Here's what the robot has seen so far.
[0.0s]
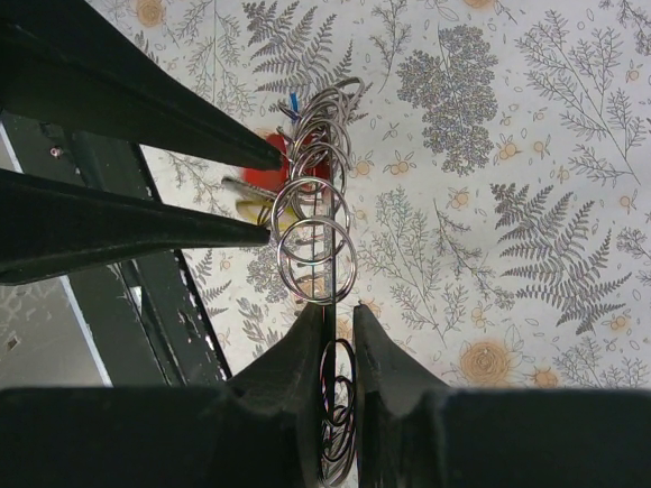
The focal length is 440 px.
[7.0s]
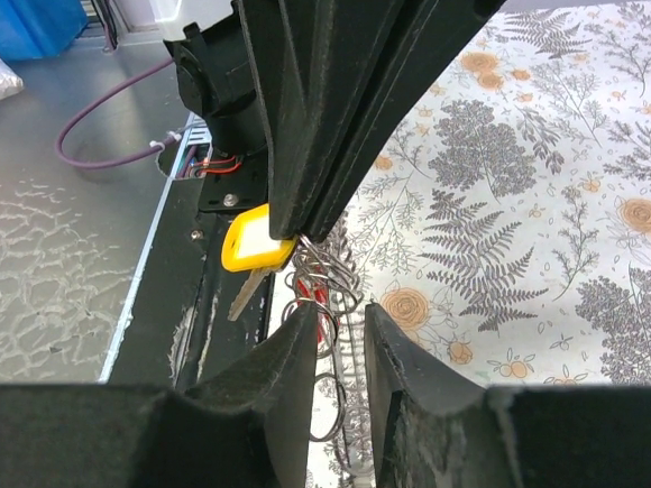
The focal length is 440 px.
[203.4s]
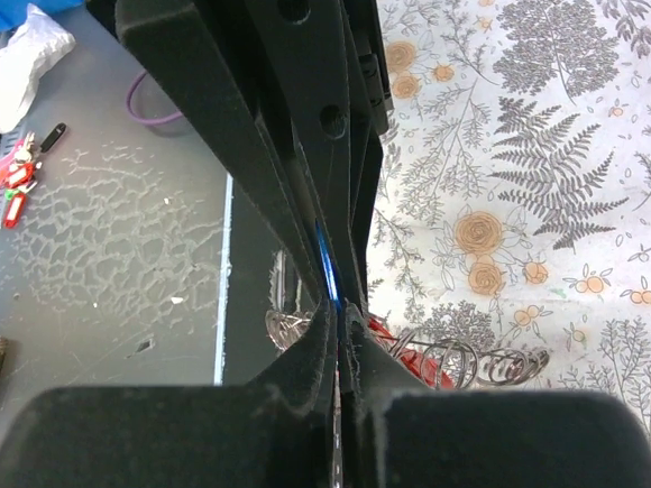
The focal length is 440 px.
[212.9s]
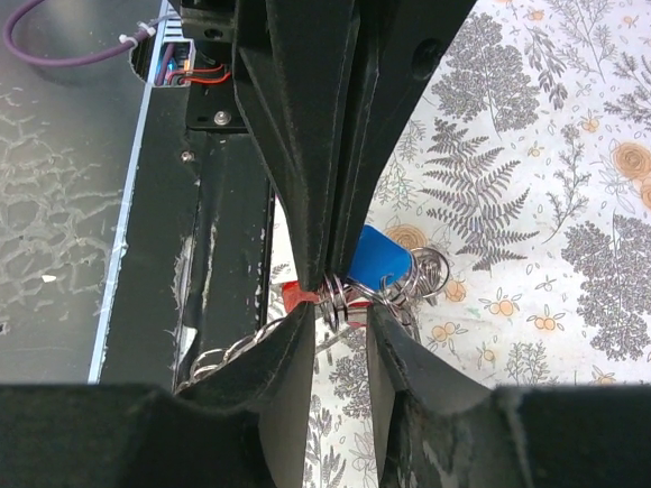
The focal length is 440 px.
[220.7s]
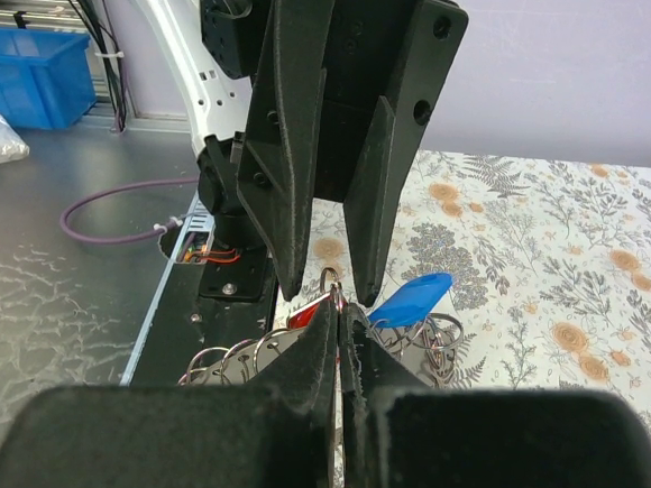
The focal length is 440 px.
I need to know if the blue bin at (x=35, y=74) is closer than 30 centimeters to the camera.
No.
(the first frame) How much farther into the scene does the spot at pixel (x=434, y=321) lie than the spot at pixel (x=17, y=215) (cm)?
32.2
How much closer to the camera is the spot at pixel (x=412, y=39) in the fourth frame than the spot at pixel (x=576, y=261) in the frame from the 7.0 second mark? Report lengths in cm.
26.6
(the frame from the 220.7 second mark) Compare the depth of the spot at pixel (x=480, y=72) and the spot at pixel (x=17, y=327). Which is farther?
spot at pixel (x=480, y=72)
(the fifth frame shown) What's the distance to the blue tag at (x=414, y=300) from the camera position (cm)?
15.1
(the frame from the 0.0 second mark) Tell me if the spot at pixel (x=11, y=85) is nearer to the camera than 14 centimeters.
Yes.
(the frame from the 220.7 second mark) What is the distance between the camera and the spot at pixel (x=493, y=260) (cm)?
56.7
